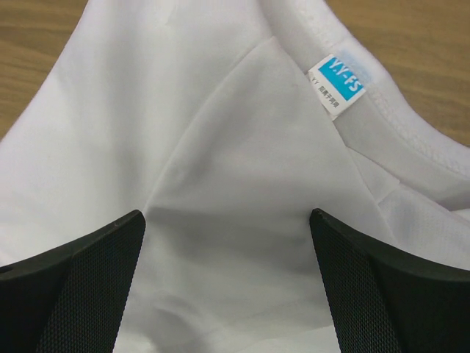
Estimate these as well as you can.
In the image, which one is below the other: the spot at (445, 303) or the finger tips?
the spot at (445, 303)
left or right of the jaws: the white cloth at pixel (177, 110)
left
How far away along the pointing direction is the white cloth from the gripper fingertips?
approximately 0.038 metres
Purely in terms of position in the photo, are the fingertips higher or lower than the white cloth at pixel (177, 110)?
lower
